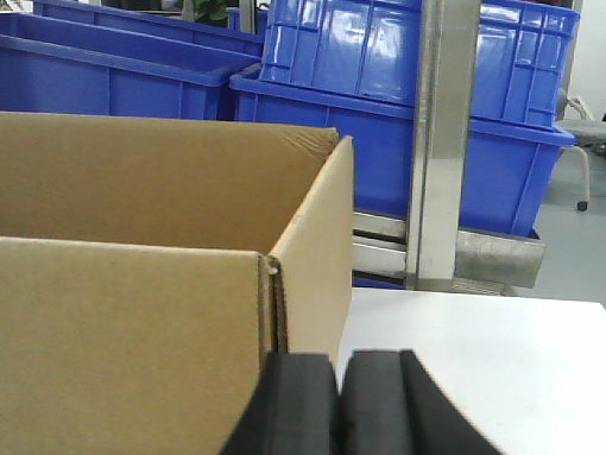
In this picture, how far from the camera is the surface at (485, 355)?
61.3 centimeters

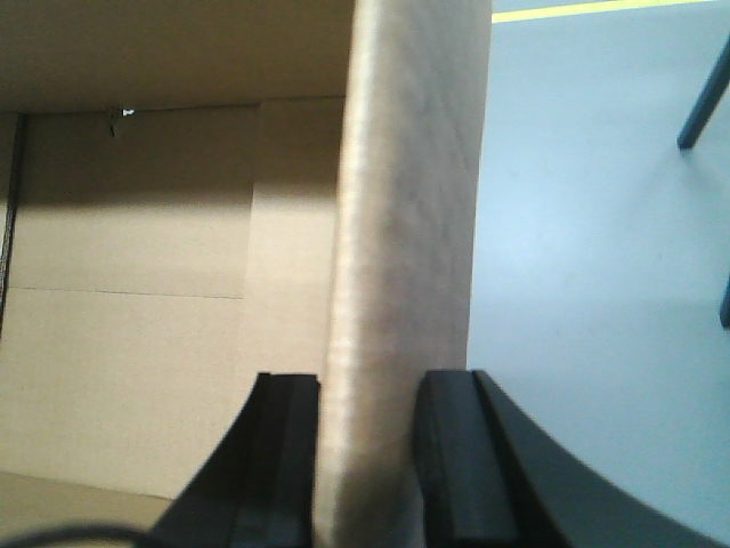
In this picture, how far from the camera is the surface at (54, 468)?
37.2 centimeters

